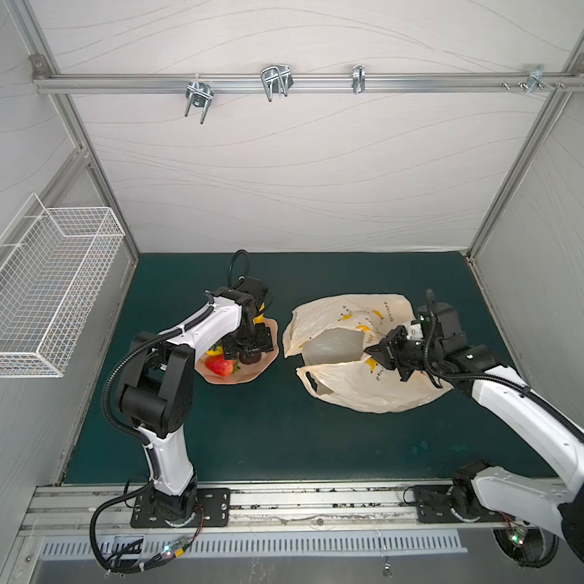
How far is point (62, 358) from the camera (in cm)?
59.9
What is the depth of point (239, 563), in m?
0.69
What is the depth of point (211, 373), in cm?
92.0
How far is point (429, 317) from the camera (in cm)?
64.5
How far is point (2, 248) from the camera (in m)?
0.69
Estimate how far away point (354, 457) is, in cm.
83.4
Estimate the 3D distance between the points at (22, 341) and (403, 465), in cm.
82.2
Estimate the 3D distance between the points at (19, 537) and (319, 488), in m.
0.62
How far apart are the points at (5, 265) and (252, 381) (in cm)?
55.4
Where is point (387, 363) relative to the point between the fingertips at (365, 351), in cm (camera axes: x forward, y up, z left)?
-7.7, -1.1, -2.9
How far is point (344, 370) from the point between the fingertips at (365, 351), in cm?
8.7
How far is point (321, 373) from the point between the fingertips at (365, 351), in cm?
12.6
